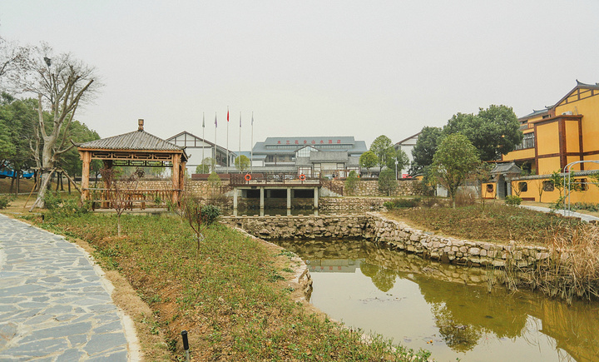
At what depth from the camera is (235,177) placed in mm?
25641

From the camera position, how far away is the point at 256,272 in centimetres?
630

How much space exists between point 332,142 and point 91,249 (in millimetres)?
48547

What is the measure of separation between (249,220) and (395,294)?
9.57 m

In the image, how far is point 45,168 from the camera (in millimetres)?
14430

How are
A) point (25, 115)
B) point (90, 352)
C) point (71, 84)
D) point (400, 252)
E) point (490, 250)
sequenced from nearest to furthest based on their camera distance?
point (90, 352), point (490, 250), point (400, 252), point (71, 84), point (25, 115)

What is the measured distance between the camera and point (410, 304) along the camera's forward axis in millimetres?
6898

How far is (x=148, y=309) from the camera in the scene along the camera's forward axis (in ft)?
14.3

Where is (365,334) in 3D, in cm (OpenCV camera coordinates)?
(99, 229, 466)

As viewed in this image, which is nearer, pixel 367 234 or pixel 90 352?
pixel 90 352

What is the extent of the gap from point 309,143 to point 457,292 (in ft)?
154

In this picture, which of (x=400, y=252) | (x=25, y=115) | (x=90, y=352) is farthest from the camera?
(x=25, y=115)

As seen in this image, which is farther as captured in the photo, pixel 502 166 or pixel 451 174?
pixel 502 166

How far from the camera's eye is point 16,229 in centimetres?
944

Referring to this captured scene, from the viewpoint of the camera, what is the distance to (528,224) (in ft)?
34.6

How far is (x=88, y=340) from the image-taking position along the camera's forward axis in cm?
333

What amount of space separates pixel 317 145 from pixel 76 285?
162 ft

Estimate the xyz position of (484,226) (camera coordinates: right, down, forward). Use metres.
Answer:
(6.58, 1.63, 11.07)

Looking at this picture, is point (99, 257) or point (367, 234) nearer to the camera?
point (99, 257)

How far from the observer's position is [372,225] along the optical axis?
1584 cm

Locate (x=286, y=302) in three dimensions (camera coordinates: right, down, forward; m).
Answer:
(-0.20, 1.91, 4.88)

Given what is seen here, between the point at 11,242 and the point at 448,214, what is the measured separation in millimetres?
14865

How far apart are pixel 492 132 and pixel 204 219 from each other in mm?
25911
